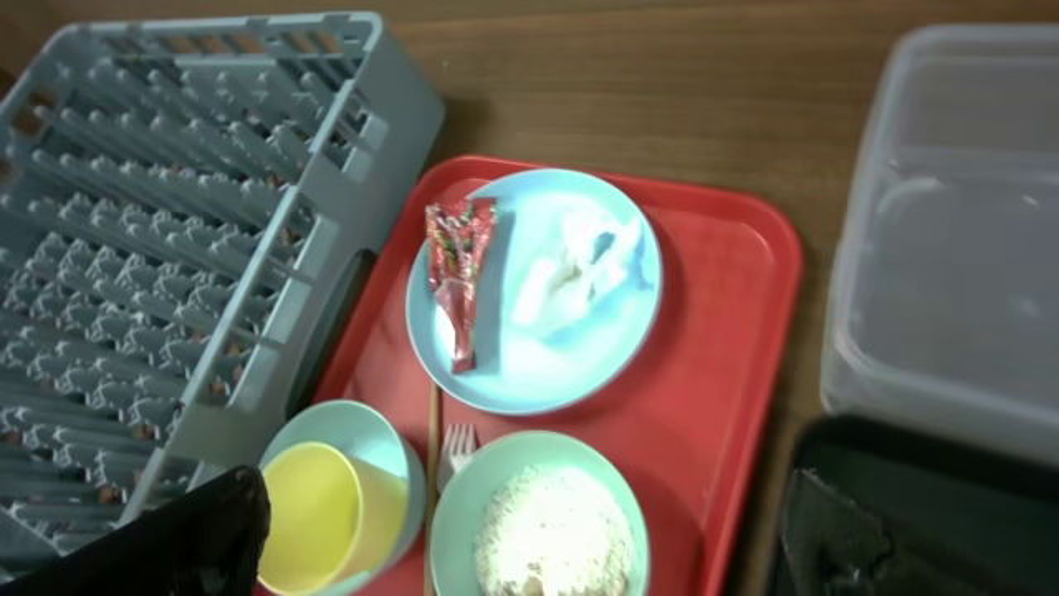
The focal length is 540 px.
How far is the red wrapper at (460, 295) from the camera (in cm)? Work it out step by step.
Physical span ≈ 13.1 cm
Endpoints: (460, 201), (460, 371)
Apparent span = 371 - 201 = 170 px
Depth = focal length × physical span / apparent span = 540 × 13.1 / 170 = 41.6 cm
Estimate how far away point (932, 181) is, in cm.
32.9
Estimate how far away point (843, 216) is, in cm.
34.4
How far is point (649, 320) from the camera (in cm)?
33.3
